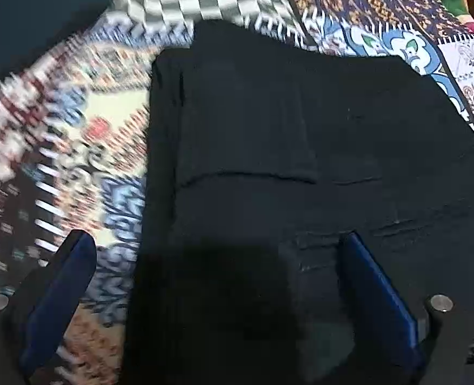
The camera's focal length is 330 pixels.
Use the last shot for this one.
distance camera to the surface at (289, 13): 261 mm
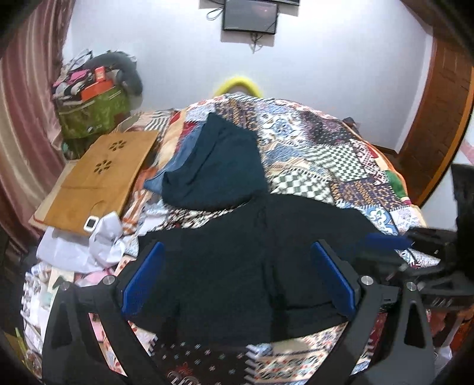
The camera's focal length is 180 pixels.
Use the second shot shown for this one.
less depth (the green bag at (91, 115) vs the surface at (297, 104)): the surface at (297, 104)
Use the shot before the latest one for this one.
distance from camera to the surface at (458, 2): 364 mm
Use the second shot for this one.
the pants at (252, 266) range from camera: 233 mm
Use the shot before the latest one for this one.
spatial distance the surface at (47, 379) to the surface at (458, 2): 616 mm
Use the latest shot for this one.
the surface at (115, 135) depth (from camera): 658 mm
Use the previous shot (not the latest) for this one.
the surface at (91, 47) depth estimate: 177 mm
